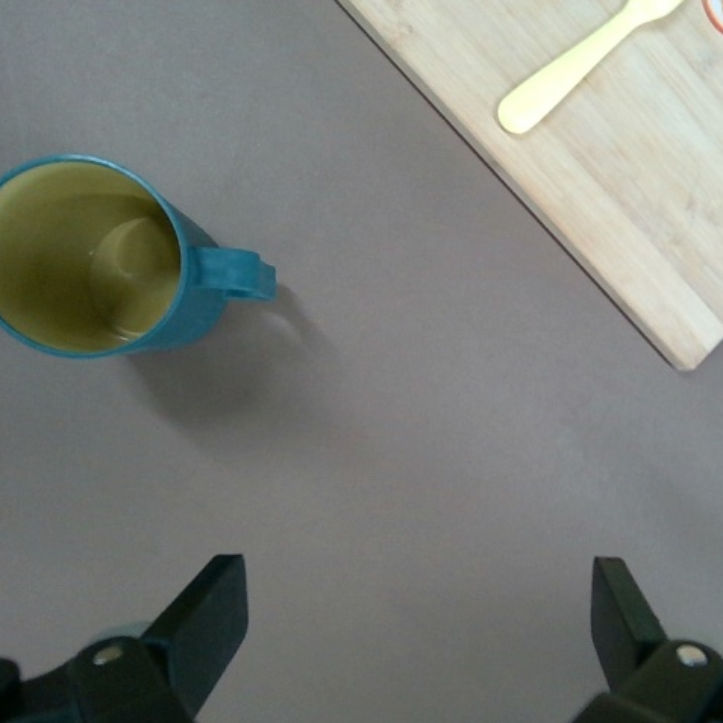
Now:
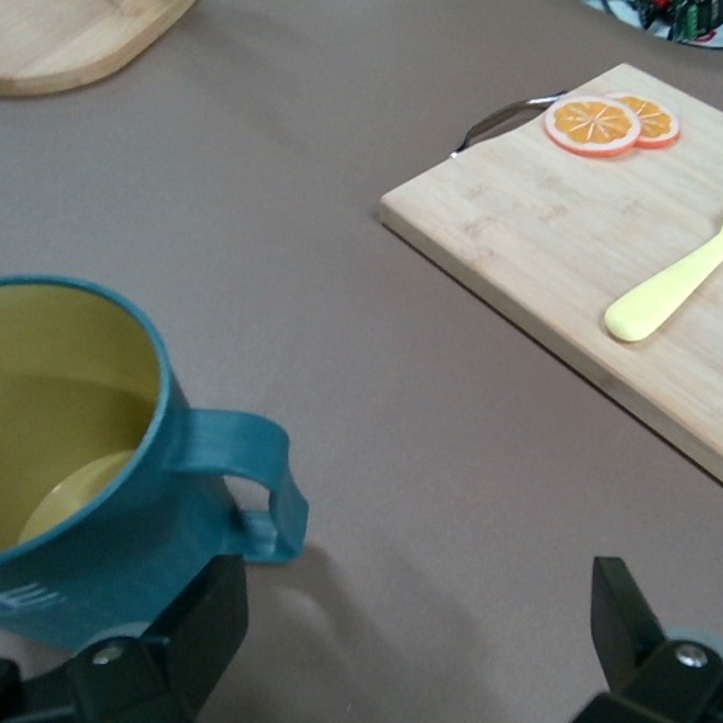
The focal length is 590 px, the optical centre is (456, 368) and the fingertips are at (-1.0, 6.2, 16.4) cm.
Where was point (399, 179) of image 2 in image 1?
out of view
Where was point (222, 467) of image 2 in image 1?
[226, 287]
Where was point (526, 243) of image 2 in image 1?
[443, 17]
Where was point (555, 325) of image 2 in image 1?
[458, 113]
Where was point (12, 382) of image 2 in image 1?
[61, 203]
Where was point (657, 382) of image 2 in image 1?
[528, 170]
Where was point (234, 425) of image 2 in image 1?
[229, 260]
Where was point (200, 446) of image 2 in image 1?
[211, 275]
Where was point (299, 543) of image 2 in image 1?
[272, 294]
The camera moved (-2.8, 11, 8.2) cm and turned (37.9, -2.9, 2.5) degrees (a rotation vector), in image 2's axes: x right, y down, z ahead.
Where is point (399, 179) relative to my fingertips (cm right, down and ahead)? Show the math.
Same point in image 1: out of view, so can't triangulate
Depth ≈ 34.8 cm
Right of the camera = (x − centre x) × depth ÷ focal length = (399 − 456) × 34.8 ÷ 590 = -3.4 cm
Down from the camera = (y − centre y) × depth ÷ focal length = (179 − 368) × 34.8 ÷ 590 = -11.1 cm
From the fingertips = (right, down, depth) − fingertips = (-3.4, -11.1, 34.8) − (-1.0, 6.2, 16.4) = (-2.4, -17.3, 18.4) cm
Is that point where the fingertips would close? no
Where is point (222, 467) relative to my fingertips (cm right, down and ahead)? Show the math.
Same point in image 1: (226, 287)
Lens distortion: small
With the camera's turn undone = (226, 287) rotated by (-37.9, 2.9, -2.5) degrees = (235, 719)
Shift in y = 719 − 467 = 252 px
Pixels from centre = 719 − 368 = 351 px
Depth = (focal length × move down − pixels from centre × move ahead) ÷ shift = (590 × 11 − 351 × 8.2) ÷ 252 = (6490 − 2878.2) ÷ 252 = 3611.8 ÷ 252 = 14.3 cm
Right of the camera = (x − centre x) × depth ÷ focal length = (222 − 456) × 14.3 ÷ 590 = -5.7 cm
Down from the camera = (y − centre y) × depth ÷ focal length = (467 − 368) × 14.3 ÷ 590 = 2.4 cm
From the fingertips = (right, down, depth) − fingertips = (-5.7, 2.4, 14.3) − (-1.0, 6.2, 16.4) = (-4.7, -3.8, -2.1) cm
Is that point where the fingertips would close? no
